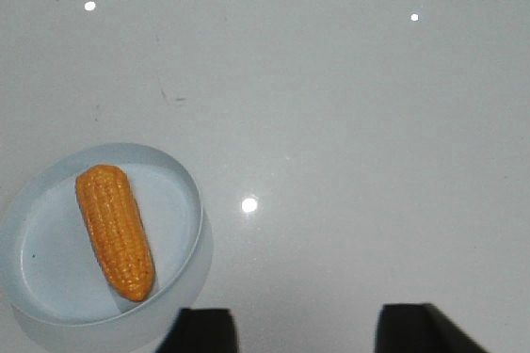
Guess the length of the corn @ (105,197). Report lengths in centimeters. It comes to about 13.1 centimeters.
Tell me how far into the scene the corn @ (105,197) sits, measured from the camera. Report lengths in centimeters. It's about 40.6 centimeters away.
